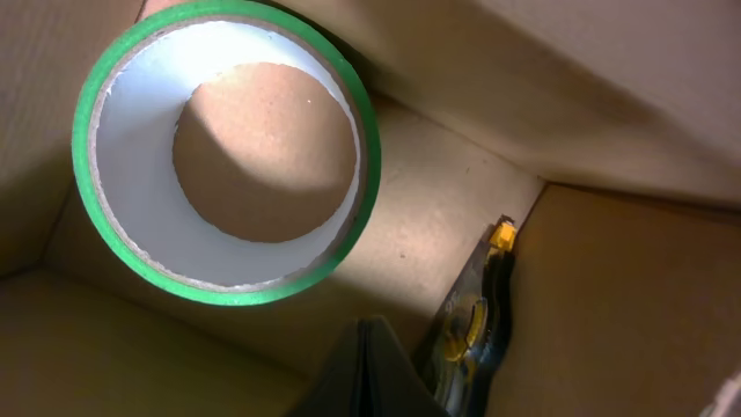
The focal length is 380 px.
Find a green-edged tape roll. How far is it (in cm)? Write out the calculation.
Position in the image: (229, 283)
Edge pixels: (73, 152), (380, 152)
Size in the image = 380 - 73 = 307 px
Physical size ≈ 8.8 cm
Depth = focal length · physical size / size in the image = 380 · 8.8 / 307 = 10.9 cm
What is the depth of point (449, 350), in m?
0.162
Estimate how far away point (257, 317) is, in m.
0.168
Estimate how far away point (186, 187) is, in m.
0.155
